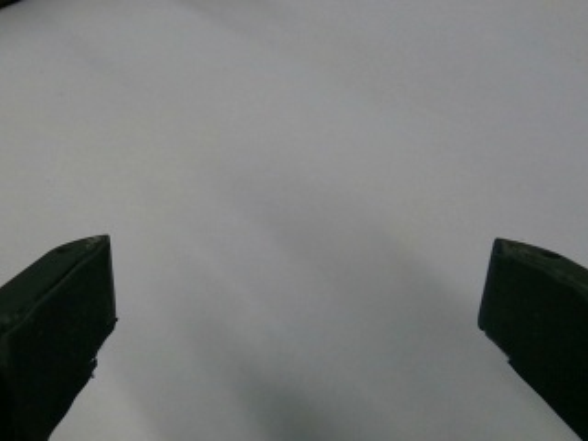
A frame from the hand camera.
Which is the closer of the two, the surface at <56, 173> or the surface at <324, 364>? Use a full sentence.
Looking at the surface at <56, 173> and the surface at <324, 364>, the camera sits closer to the surface at <324, 364>.
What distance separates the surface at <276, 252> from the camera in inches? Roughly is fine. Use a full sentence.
The image puts the surface at <276, 252> at a depth of 7 inches.
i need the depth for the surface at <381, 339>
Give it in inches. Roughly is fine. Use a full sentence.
From the viewpoint of this photo, the surface at <381, 339> is 6 inches away.
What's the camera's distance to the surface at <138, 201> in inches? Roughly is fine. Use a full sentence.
The z-distance from the camera to the surface at <138, 201> is 7 inches.
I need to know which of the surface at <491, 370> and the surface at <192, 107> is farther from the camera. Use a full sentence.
Between the surface at <491, 370> and the surface at <192, 107>, the one lying at greater depth is the surface at <192, 107>.
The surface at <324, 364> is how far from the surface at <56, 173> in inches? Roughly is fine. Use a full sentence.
The surface at <56, 173> and the surface at <324, 364> sit about 6 inches from each other.
